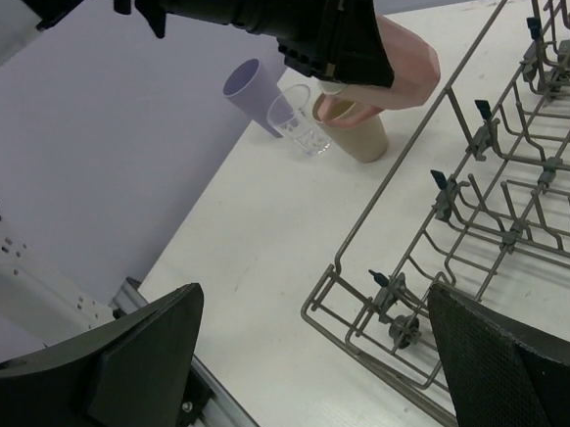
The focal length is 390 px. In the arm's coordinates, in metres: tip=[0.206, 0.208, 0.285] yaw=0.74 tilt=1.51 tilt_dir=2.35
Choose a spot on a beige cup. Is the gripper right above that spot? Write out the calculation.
Beige cup: pixel (363, 141)
Going straight down, the gripper lands at: (487, 408)
Offset right in the picture ≈ -0.067 m
Offset up in the picture ≈ 0.335 m
Picture right, in the arm's axes = (cos(yaw), sin(yaw)) = (cos(0.74), sin(0.74)) = (0.738, 0.674)
Picture up, in the arm's axes = (-sin(yaw), cos(yaw)) = (-0.674, 0.738)
Move = offset right × picture right + offset up × picture up = -0.067 × (0.738, 0.674) + 0.335 × (-0.674, 0.738) = (-0.275, 0.202) m
New position = tip + move = (0.206, 0.208) + (-0.275, 0.202) = (-0.069, 0.410) m
Distance to move = √((-0.275)² + 0.202²) = 0.341 m
Lined up (within 0.02 m)? 0.341 ≥ 0.02, so no
